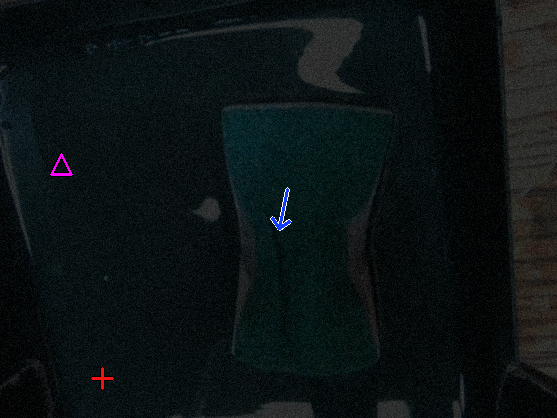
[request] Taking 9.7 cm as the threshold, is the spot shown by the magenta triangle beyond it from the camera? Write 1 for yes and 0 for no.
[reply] 1
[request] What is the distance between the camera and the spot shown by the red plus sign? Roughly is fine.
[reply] 20 cm
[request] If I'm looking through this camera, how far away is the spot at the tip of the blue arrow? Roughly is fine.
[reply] 16 cm
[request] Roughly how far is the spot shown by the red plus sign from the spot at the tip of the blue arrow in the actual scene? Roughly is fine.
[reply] 11 cm
